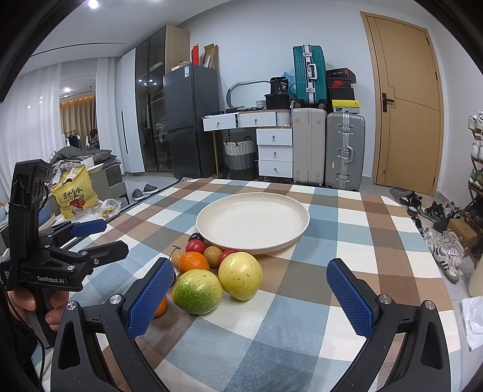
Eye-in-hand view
| the pale yellow round fruit @ (240, 274) measured width | 52 mm |
| viewer distance to the pale yellow round fruit @ (240, 274) | 190 mm |
